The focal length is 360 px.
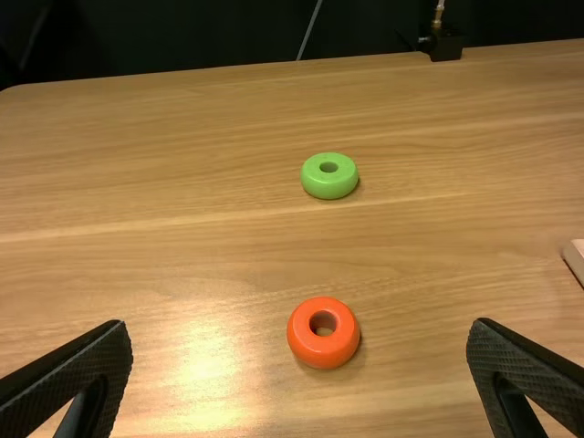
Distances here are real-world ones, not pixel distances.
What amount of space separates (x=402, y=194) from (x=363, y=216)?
0.047 m

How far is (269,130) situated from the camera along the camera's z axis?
1.358 feet

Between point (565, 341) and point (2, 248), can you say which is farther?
point (2, 248)

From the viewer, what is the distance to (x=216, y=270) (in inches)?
10.52

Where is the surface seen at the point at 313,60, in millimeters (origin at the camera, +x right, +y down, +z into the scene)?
(29, -248, 564)

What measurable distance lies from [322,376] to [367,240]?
11.4 cm

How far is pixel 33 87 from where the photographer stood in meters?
0.545

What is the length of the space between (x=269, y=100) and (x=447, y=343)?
1.197 ft

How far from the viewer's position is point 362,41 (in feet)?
1.965

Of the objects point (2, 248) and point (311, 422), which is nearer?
point (311, 422)

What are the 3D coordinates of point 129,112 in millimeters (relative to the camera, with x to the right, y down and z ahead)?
(-217, -137, 464)

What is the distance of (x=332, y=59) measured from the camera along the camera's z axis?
1.847 ft

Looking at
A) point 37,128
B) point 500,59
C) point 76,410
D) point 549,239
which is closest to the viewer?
point 76,410

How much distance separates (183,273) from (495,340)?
0.232m

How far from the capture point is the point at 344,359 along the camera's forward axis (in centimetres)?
20.0

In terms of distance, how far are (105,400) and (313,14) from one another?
60.3cm

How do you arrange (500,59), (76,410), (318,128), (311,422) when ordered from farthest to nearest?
(500,59)
(318,128)
(311,422)
(76,410)

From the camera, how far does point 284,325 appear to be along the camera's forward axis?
0.232 m

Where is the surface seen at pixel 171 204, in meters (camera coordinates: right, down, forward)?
(-0.113, -0.011, 0.325)

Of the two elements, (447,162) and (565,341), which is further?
(447,162)

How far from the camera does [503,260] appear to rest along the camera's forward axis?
0.856 feet

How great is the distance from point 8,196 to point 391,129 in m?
0.401

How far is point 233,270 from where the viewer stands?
0.266m
